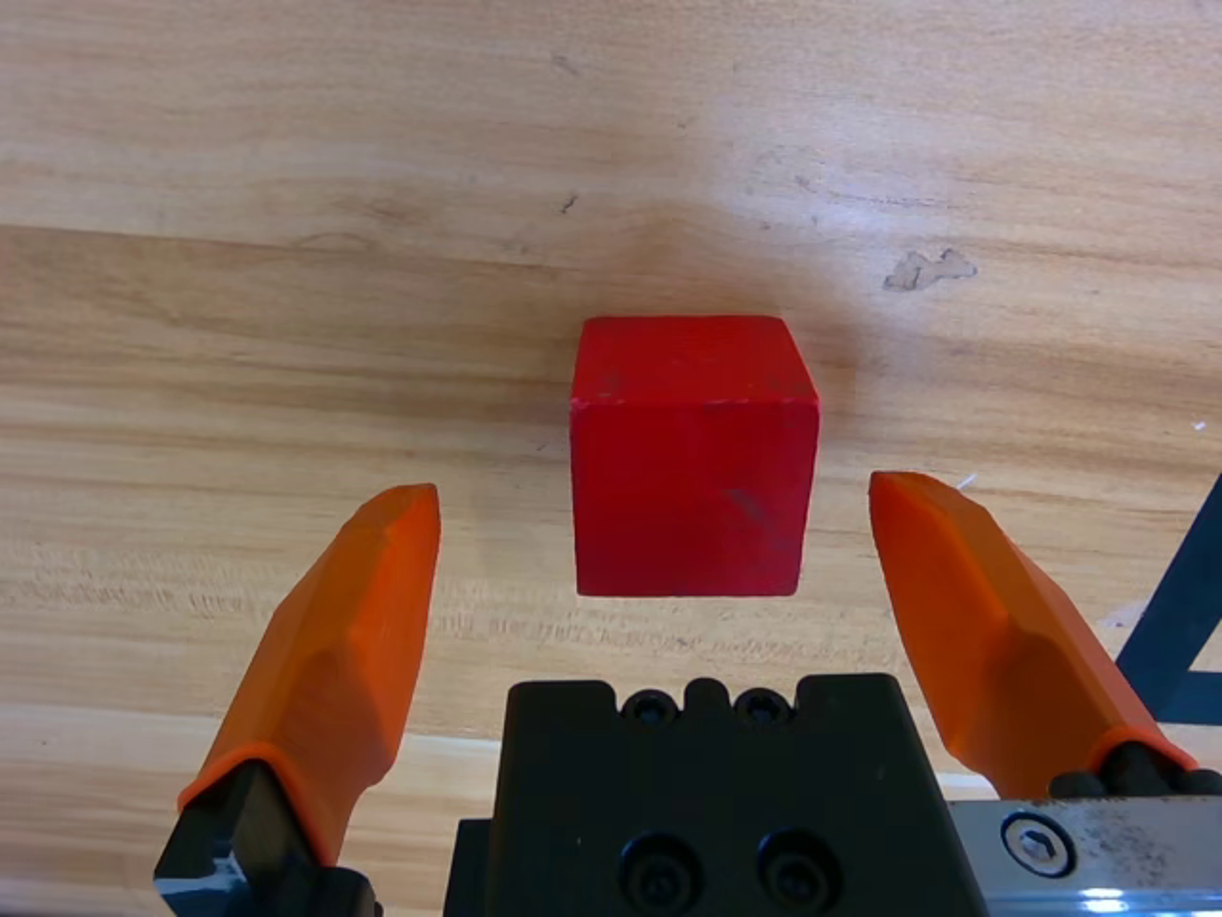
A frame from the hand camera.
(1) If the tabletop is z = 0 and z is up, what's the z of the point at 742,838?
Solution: 10.7 centimetres
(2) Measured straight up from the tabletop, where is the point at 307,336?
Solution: 0.0 centimetres
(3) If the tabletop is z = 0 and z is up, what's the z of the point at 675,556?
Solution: 4.2 centimetres
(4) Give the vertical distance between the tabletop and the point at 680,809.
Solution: 10.5 centimetres
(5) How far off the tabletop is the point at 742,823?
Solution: 10.6 centimetres
